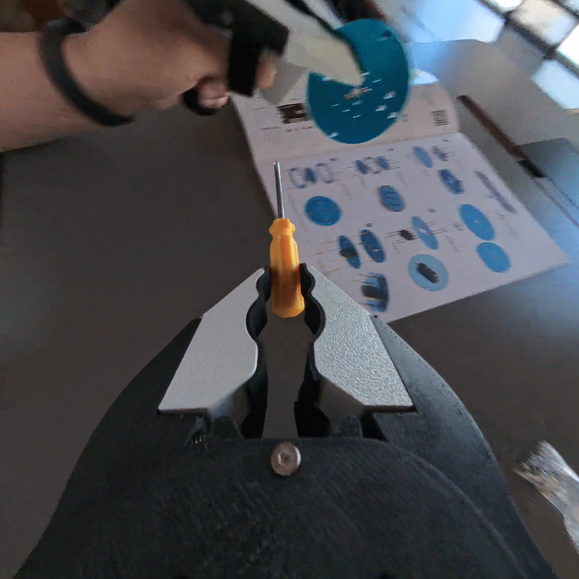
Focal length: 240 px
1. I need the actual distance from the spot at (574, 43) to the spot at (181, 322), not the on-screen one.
4152 mm
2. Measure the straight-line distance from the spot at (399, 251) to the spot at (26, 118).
368 mm
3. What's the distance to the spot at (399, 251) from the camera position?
245 mm
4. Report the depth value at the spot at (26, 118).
220 mm
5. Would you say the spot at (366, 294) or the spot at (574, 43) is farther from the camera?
The spot at (574, 43)
